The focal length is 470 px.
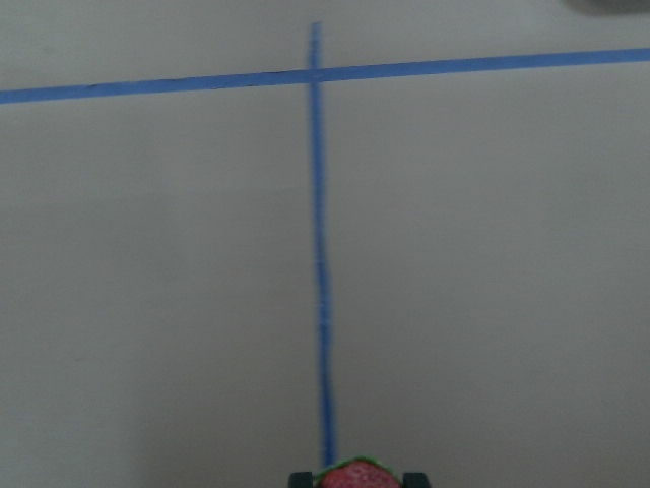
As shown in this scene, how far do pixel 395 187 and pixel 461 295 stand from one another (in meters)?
0.096

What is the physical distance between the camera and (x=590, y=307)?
360 mm

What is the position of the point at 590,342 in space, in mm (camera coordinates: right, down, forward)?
(202, 73, 360)

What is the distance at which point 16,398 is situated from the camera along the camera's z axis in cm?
35.8

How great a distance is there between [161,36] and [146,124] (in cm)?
6.8

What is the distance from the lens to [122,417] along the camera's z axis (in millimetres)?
359

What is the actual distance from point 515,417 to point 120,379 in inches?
11.88

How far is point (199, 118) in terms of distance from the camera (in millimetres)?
358

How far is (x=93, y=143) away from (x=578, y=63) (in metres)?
0.374

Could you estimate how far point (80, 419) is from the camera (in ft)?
1.177

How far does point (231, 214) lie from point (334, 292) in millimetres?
98

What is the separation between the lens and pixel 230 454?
35.9 cm

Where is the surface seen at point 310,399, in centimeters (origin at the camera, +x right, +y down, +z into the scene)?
(-1.2, 11.6, 35.9)

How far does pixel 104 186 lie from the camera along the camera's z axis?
35.8 centimetres

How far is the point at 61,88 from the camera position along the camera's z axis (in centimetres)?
35.7

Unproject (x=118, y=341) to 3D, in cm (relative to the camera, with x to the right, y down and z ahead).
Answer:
(-15.7, 7.2, 35.9)

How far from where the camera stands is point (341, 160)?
14.12 inches

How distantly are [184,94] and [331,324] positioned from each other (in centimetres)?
20.7
